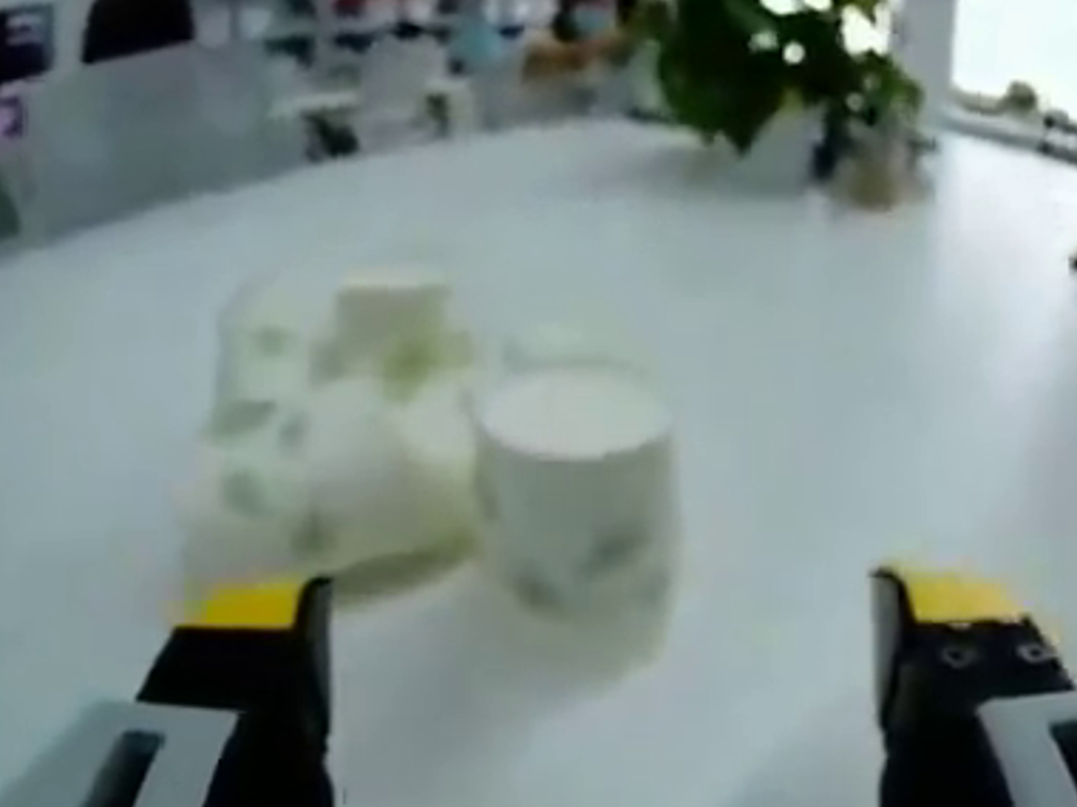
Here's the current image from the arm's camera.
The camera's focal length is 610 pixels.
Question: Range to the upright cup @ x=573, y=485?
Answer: approx. 0.136 metres

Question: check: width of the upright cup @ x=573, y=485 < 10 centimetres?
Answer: yes

